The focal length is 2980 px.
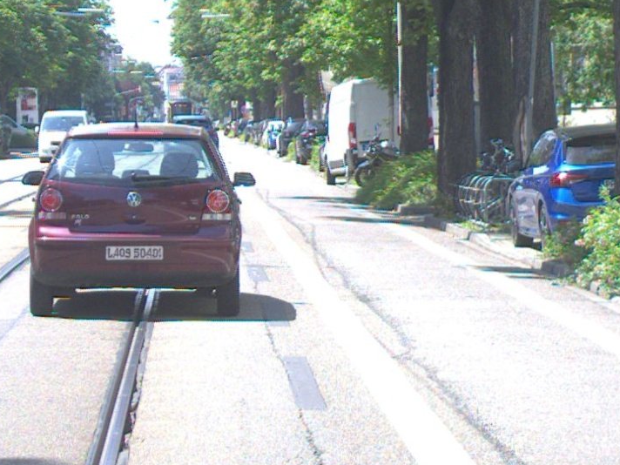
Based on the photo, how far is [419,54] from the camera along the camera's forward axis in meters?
68.8

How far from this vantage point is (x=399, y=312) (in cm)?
2322

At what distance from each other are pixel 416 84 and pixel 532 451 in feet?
185

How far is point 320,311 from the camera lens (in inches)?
911

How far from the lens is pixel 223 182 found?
862 inches

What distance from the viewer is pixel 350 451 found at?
13.6 meters

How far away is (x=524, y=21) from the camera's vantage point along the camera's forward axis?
4475 centimetres

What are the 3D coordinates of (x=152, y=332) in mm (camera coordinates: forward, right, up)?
(20678, -1087, -686)

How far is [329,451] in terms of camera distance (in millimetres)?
13685

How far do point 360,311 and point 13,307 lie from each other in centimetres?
277

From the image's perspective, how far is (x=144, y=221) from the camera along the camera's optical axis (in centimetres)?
2178

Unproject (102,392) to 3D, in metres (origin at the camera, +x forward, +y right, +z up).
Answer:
(16.31, -1.14, -0.87)

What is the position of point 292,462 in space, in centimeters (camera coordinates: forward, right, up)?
(1326, -8, -101)

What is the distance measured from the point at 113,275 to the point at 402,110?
4855 centimetres

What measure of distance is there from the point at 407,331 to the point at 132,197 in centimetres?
237

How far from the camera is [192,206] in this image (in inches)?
858
